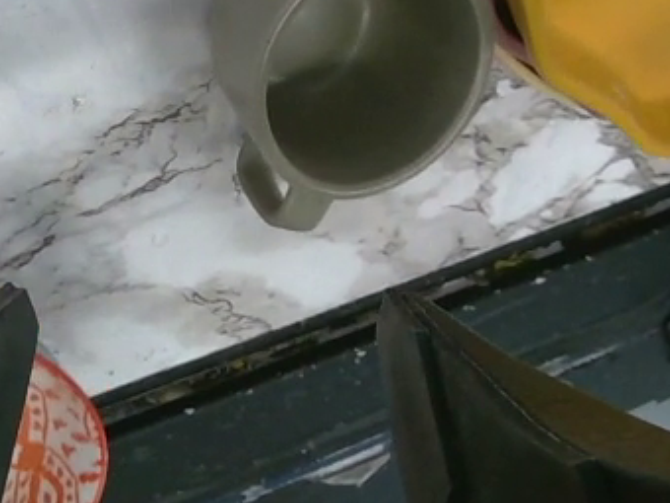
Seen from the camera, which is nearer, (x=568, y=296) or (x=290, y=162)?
(x=290, y=162)

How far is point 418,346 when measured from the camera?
0.12 metres

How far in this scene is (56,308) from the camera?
248 millimetres

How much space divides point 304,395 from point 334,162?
0.15 metres

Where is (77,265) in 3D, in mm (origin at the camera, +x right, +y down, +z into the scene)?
(-83, 5, 242)

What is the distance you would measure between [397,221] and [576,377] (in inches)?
6.33

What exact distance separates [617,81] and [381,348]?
0.360 ft

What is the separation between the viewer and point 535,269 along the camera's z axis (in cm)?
35.1

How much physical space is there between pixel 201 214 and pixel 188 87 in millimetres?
46

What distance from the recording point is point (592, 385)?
41.3 cm

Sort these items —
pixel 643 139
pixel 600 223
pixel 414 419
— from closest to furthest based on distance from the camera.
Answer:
pixel 414 419 < pixel 643 139 < pixel 600 223

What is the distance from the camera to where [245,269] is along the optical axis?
0.28m

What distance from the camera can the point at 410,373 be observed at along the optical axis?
0.13 m

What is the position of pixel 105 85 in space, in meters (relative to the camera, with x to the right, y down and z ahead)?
(-0.066, -0.047, 0.213)

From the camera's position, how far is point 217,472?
0.33 m

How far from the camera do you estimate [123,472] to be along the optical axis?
1.001 feet

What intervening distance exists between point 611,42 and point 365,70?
0.07 metres

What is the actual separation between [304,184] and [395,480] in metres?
0.23

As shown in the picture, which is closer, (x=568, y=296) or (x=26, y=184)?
(x=26, y=184)

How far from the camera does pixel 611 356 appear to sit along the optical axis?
1.334 ft

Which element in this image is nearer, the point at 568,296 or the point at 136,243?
the point at 136,243

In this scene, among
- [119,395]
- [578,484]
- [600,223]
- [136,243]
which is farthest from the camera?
[600,223]

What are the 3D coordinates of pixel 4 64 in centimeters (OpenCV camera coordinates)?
(-8.9, -5.1, 19.7)
